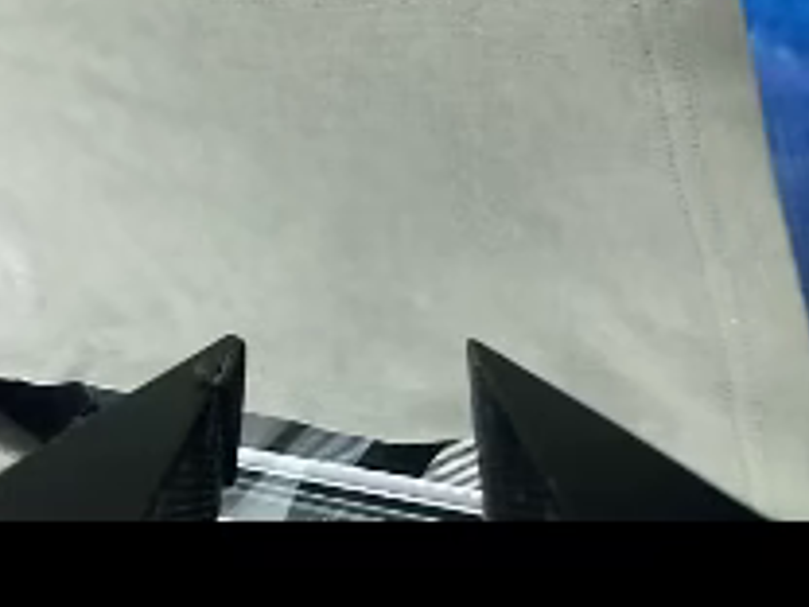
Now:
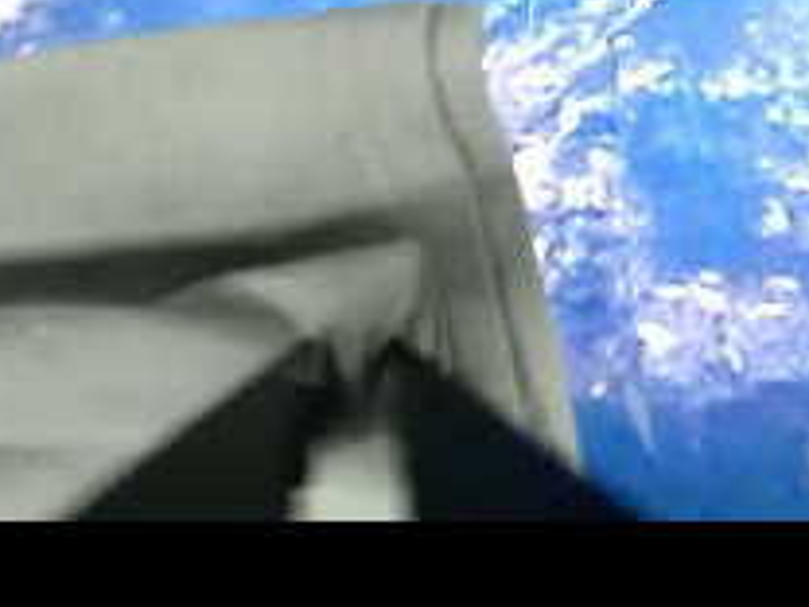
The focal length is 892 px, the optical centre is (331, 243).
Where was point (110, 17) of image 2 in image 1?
out of view
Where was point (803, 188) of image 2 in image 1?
out of view
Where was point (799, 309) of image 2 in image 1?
out of view
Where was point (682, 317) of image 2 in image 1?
out of view
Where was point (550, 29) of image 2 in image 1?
out of view
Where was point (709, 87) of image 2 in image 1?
out of view
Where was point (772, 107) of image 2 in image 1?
out of view
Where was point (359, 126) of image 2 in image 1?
out of view
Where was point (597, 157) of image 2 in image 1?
out of view
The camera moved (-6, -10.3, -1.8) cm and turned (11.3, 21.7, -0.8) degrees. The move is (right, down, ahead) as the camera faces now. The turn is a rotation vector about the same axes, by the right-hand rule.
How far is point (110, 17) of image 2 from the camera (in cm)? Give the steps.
Same point in image 1: out of view, so can't triangulate
Depth ≈ 21.3 cm
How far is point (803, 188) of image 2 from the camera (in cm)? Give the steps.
Same point in image 1: out of view, so can't triangulate
Depth ≈ 19.3 cm
